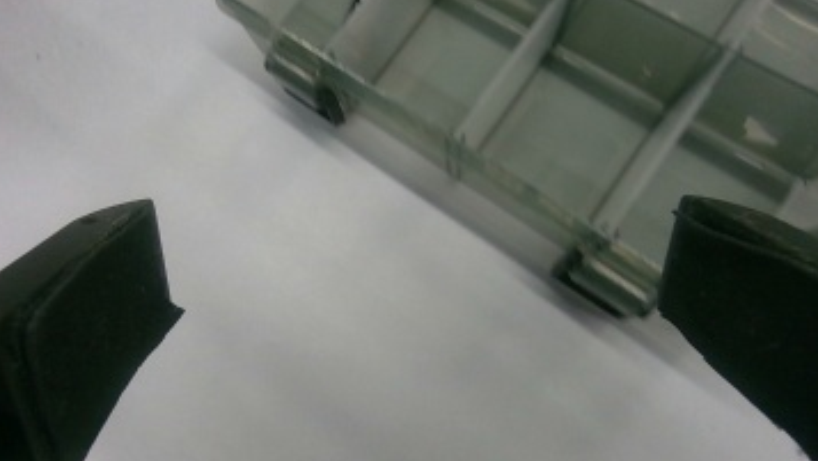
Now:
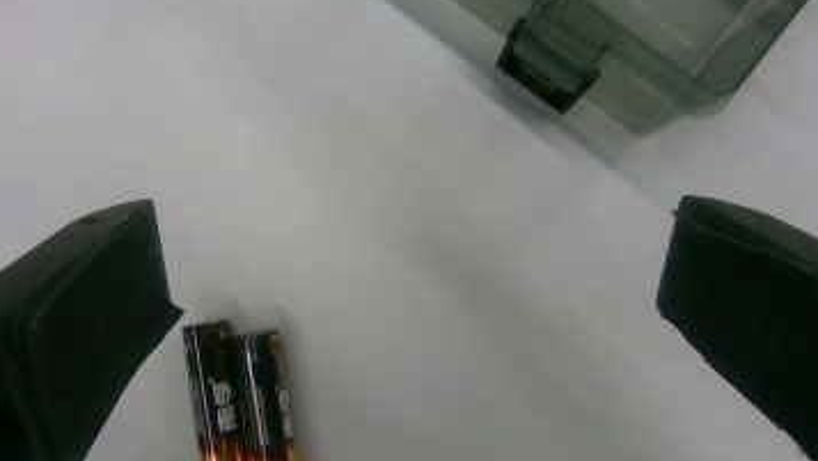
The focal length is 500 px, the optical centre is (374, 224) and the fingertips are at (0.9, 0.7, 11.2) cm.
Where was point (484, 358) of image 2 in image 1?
out of view
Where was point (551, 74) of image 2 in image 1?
[607, 299]
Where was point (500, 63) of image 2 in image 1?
[556, 273]
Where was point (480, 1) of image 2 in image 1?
[530, 218]
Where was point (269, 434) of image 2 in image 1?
out of view
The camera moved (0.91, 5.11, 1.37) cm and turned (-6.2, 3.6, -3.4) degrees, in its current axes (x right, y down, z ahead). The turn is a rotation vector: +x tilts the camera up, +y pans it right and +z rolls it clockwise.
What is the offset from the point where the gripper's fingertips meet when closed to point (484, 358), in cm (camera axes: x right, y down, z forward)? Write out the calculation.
Match in image 1: out of view, so can't triangulate
Estimated depth ≈ 15.4 cm
Right of the camera = (x - centre x) × depth / focal length = (484 - 374) × 15.4 / 500 = 3.4 cm
Down from the camera = (y - centre y) × depth / focal length = (358 - 224) × 15.4 / 500 = 4.1 cm
From the fingertips = (right, down, depth) - fingertips = (3.4, 4.1, 15.4) - (0.9, 0.7, 11.2) = (2.5, 3.4, 4.2) cm
Between the fingers? no
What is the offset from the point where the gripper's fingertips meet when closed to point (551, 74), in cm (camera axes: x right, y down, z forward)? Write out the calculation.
Match in image 1: (607, 299)
Lens distortion: small
Without the rotation = (607, 299) rotated by (6.2, -3.6, 3.4) degrees = (564, 255)
Disparity in y = 255 - 74 = 181 px
Pixels from centre = 255 - 224 = 31 px
Depth = (focal length × move down - pixels from centre × move ahead) / disparity = (500 × 5.11 - 31 × 1.37) / 181 = (2555 - 42.47) / 181 = 2512.53 / 181 = 13.9 cm
Right of the camera = (x - centre x) × depth / focal length = (551 - 374) × 13.9 / 500 = 4.9 cm
Down from the camera = (y - centre y) × depth / focal length = (74 - 224) × 13.9 / 500 = -4.2 cm
From the fingertips = (right, down, depth) - fingertips = (4.9, -4.2, 13.9) - (0.9, 0.7, 11.2) = (4.0, -4.9, 2.7) cm
Between the fingers? no
